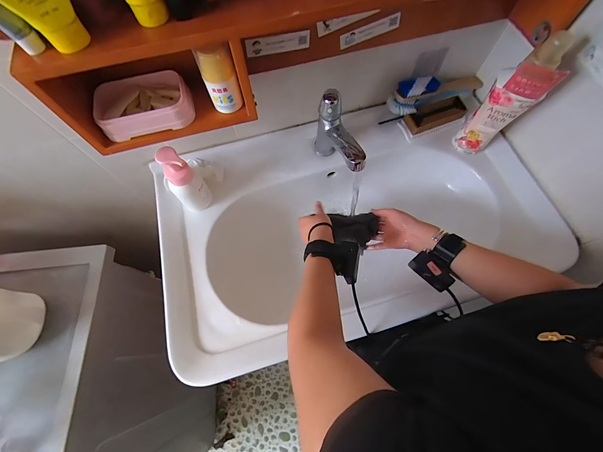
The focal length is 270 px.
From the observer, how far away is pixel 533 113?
51.2 cm

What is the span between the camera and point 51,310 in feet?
1.81

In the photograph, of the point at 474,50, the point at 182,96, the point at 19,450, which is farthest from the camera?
the point at 474,50

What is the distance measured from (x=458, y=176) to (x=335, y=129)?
32.0 centimetres

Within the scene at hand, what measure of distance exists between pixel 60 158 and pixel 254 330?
1.700ft

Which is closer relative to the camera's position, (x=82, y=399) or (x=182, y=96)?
(x=182, y=96)

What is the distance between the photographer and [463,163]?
1.993 ft

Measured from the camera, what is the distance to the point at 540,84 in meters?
0.43

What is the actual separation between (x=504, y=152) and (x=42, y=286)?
1023 millimetres

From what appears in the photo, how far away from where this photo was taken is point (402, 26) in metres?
0.47

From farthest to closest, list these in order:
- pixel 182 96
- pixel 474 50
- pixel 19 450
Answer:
pixel 474 50
pixel 19 450
pixel 182 96

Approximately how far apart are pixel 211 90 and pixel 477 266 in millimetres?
482

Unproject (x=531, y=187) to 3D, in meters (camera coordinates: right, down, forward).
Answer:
(0.473, -0.079, 0.552)

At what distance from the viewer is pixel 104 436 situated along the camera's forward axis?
1.845 feet

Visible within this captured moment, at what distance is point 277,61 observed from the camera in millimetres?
463

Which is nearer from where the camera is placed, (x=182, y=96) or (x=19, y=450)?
(x=182, y=96)

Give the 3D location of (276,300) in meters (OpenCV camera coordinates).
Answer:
(-0.055, 0.164, 0.587)

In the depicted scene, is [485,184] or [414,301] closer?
[414,301]

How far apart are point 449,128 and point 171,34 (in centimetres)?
60.3

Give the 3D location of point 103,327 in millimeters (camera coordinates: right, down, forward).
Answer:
(-428, 219, 579)

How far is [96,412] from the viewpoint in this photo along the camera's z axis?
55.1cm

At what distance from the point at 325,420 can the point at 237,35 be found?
38.9cm

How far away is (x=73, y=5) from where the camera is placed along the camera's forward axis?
0.28m
